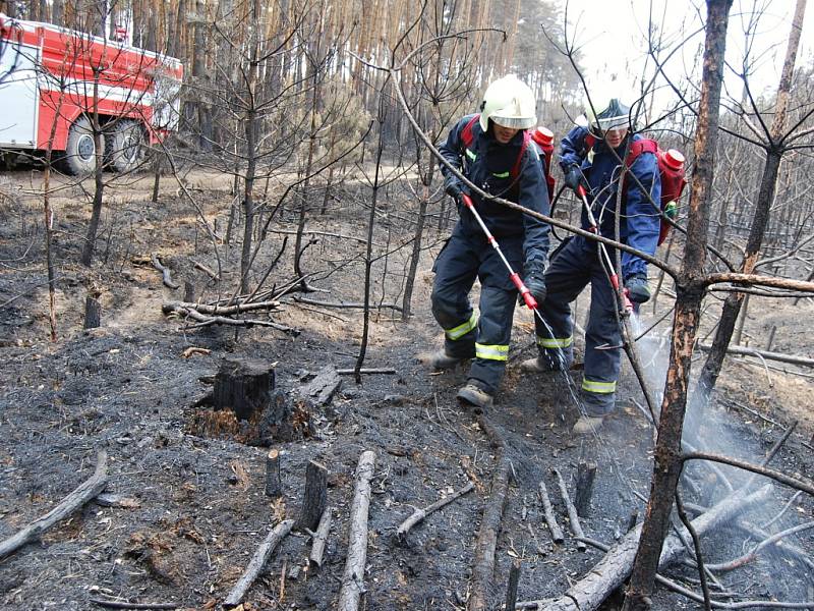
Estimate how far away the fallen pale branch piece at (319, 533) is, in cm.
306.4
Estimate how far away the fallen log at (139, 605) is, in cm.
264.5
